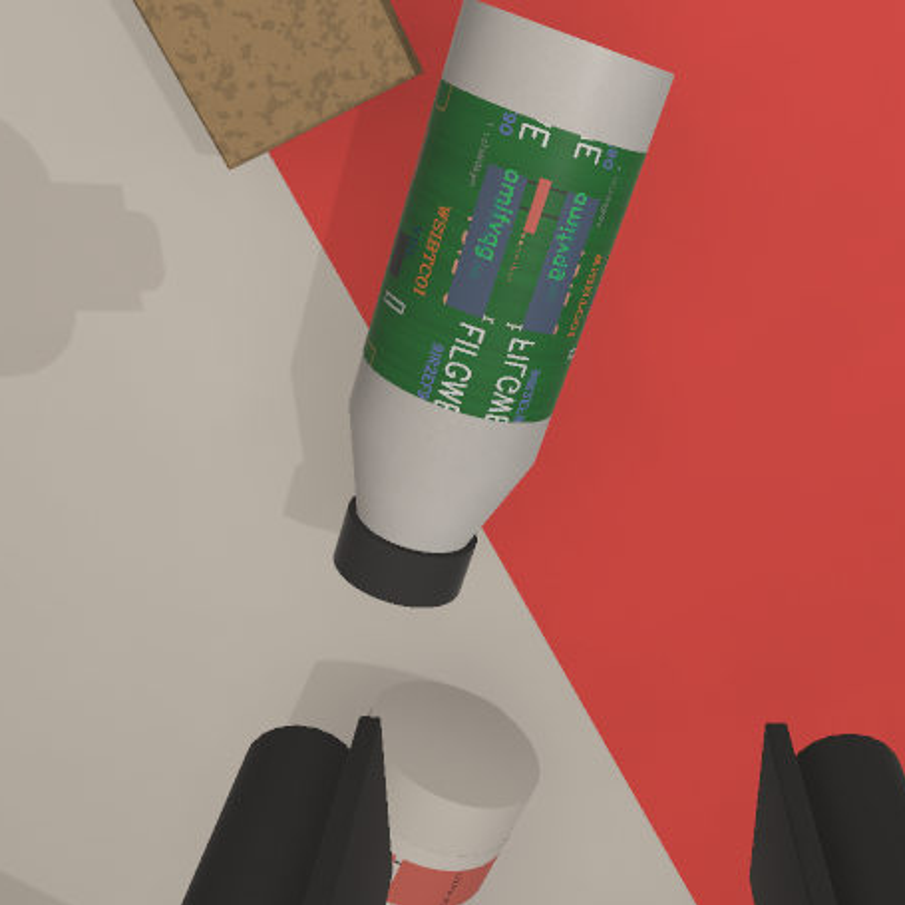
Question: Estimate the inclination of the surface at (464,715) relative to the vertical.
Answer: approximately 0 degrees

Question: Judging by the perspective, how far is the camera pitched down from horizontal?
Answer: approximately 68 degrees

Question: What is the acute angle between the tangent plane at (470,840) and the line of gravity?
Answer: approximately 65 degrees

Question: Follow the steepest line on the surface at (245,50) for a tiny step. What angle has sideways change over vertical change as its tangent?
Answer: approximately 90 degrees

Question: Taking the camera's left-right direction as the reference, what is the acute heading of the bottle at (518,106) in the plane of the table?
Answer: approximately 73 degrees

